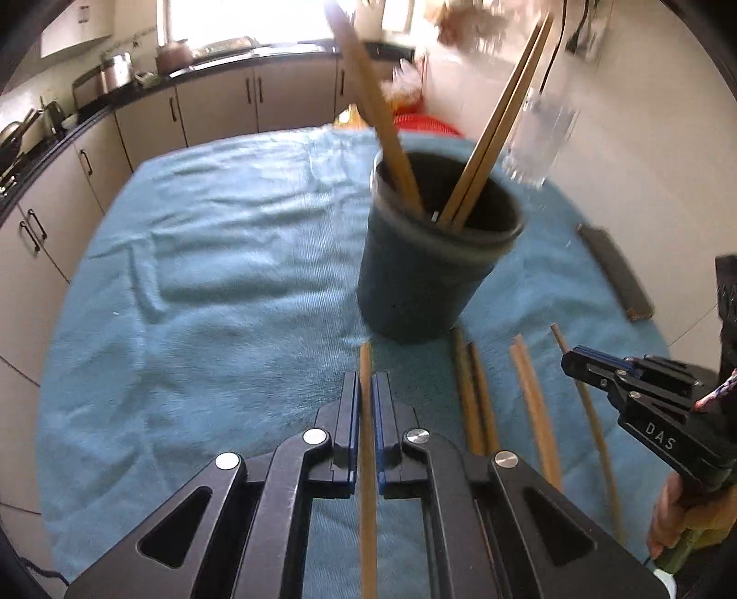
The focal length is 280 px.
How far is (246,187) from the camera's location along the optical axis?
0.276m

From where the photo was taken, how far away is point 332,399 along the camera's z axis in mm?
163

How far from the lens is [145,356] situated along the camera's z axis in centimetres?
15.6

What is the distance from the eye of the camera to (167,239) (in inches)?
8.71

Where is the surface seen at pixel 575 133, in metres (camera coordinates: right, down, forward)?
(0.445, -0.371, 0.394)

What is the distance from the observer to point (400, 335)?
0.595 feet

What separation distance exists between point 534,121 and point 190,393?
1.685ft

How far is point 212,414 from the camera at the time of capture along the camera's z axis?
0.145 m

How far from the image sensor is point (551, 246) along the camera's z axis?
0.282 m

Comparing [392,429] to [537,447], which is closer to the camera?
[392,429]

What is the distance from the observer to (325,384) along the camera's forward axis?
0.168m

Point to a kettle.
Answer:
(175,55)

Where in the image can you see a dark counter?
[221, 62]

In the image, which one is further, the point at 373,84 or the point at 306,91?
the point at 306,91

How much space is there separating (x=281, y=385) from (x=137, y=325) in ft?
0.432

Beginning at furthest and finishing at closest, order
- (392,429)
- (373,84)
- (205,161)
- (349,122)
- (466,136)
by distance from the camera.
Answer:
(466,136), (349,122), (205,161), (373,84), (392,429)

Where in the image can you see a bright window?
(258, 18)

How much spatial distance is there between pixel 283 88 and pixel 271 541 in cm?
140.4

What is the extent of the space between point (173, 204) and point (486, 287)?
33.9cm

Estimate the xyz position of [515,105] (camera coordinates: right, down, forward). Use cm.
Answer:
(8.5, -11.5, 11.5)
